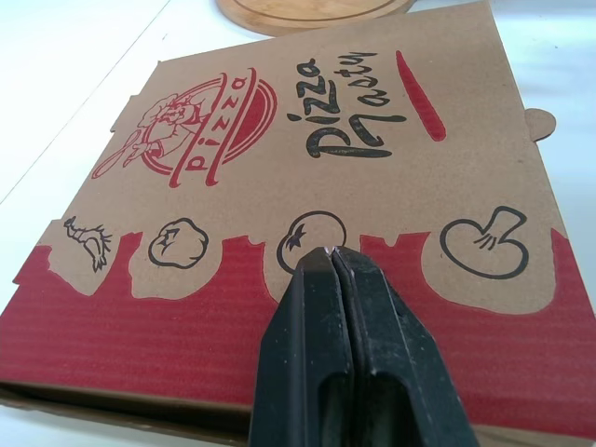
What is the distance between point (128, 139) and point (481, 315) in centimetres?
16.3

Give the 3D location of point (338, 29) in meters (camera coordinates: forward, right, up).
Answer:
(0.181, 0.020, 0.097)

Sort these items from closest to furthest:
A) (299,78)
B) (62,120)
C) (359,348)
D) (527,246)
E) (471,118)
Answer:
(359,348)
(527,246)
(471,118)
(299,78)
(62,120)

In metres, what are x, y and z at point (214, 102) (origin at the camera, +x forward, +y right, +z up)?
(0.173, -0.040, 0.057)

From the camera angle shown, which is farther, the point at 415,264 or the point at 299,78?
the point at 299,78

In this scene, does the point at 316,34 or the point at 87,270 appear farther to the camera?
the point at 316,34

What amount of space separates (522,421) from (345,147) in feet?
0.313

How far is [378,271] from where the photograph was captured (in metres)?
0.082

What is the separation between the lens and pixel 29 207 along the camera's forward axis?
0.209 metres

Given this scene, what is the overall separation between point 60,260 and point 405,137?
0.133 m

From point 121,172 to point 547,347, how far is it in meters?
0.161

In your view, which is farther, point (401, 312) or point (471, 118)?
point (471, 118)

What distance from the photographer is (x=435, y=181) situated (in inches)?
4.49

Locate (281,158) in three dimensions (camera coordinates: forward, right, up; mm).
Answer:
(138, -7, 25)

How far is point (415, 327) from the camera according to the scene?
66 millimetres

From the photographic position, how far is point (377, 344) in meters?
0.061

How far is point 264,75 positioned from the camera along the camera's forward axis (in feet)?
0.584

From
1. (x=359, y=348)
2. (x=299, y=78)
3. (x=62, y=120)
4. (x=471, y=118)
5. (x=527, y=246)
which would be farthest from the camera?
(x=62, y=120)

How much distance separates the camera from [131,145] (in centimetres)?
16.8

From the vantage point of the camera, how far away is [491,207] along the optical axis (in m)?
0.104

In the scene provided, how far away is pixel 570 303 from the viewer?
84 millimetres

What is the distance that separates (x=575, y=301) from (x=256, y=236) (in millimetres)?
87

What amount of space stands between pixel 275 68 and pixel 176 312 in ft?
0.419
